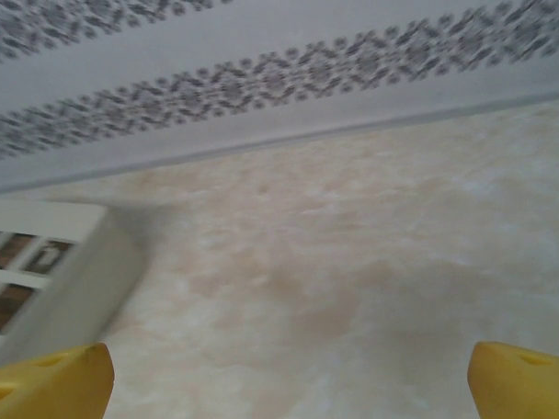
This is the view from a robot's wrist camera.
Relative to my fingertips, how far to the side is the brown square at column 14, row 296 (cm)? Digits only. Positive means right.
Answer: -21.0
Along the approach axis, how far is the brown square at column 14, row 296 ahead of the jaws (cm)? Digits only.
Answer: 15.5
